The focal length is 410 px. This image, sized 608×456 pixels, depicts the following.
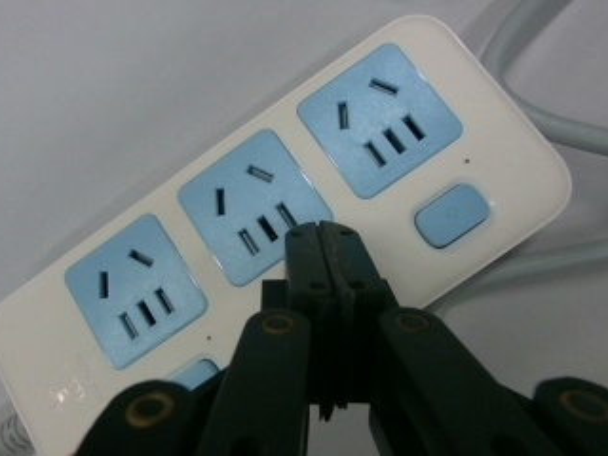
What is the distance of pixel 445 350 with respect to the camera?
0.07 metres

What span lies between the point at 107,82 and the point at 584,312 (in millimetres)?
189

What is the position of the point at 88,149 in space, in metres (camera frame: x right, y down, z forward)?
(-0.085, -0.031, 0.157)

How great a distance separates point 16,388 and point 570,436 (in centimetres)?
13.6

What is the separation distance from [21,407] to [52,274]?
3.9cm

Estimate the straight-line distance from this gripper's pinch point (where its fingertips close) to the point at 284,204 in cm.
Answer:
1.7

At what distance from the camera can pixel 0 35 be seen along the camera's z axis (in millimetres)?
169

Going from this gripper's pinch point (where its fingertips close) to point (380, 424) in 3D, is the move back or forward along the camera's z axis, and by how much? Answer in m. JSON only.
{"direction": "back", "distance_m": 0.040}

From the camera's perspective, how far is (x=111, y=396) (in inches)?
4.45

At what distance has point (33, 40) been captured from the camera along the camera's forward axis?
167 millimetres

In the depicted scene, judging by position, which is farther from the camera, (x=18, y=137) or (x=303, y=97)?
(x=18, y=137)

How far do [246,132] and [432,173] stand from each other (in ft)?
0.18

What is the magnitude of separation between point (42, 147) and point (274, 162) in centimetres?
10.6

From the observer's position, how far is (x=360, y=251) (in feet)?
0.28

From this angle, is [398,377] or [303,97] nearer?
[398,377]

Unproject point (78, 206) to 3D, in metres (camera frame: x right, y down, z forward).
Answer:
(-0.087, -0.008, 0.154)

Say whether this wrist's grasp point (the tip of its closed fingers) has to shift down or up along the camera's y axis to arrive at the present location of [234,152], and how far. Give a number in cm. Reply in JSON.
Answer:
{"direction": "up", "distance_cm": 2.9}

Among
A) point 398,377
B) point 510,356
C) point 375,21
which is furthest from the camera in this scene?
point 375,21

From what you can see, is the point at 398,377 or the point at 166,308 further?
the point at 166,308

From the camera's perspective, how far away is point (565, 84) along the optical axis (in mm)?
143

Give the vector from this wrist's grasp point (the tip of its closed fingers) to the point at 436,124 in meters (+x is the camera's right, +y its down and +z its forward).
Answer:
(0.032, -0.036, 0.002)

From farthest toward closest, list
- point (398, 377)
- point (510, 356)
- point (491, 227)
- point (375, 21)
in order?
point (375, 21) → point (510, 356) → point (491, 227) → point (398, 377)

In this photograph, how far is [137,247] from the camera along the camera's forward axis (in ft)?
0.39

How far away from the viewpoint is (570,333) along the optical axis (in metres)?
0.13

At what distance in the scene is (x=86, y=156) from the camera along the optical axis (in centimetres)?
15.7

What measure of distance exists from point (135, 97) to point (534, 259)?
15.2 centimetres

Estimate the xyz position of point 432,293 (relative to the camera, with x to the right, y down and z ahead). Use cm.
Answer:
(3.4, 1.7, 11.0)
